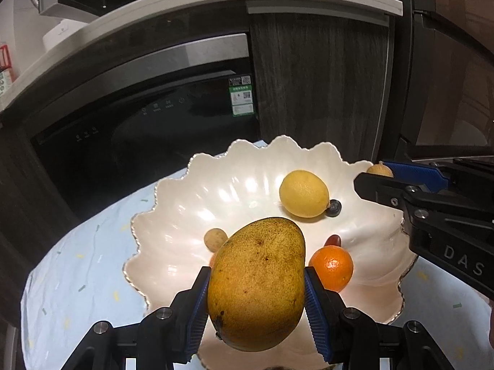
Input: So how far is the white scalloped bowl seen at 228,192 from the lemon seen at 305,196 (inches)? Round it.
Output: about 4 in
Input: Let's figure out how wide the lemon seen at 305,196 is. Give it in inches. Round it.
Output: about 2 in
Input: Compare the lemon seen at 305,196 with the white scalloped bowl: which one is closer to the camera?
Output: the lemon
